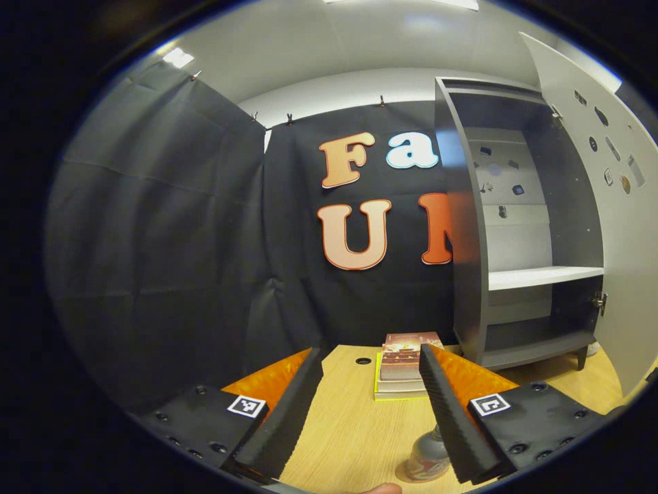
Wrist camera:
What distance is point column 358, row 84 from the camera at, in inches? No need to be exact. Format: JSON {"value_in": 52}
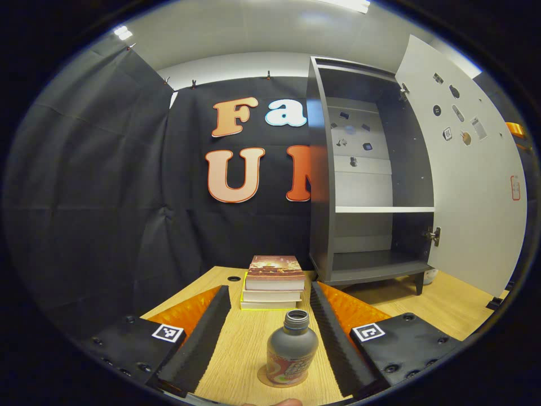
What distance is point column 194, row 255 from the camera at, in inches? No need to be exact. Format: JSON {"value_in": 33}
